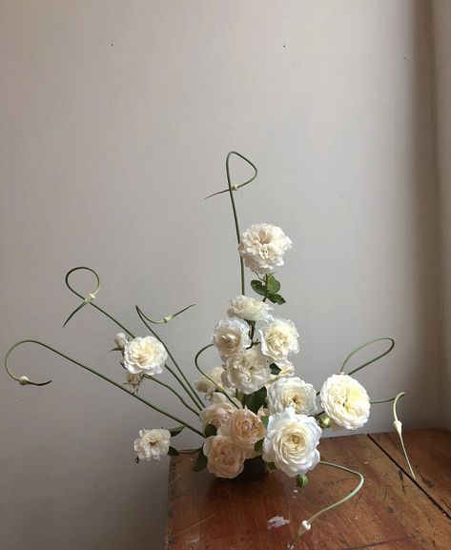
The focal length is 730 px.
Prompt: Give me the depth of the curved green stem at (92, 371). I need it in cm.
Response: 102.4 centimetres.

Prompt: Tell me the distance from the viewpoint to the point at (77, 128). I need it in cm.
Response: 121.3 centimetres.

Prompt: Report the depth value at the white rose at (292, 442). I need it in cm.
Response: 92.4 centimetres.

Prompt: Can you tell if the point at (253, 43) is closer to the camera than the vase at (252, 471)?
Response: No.

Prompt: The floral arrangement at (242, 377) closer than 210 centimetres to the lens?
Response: Yes.

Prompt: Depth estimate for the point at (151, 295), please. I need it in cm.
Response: 123.1 centimetres.

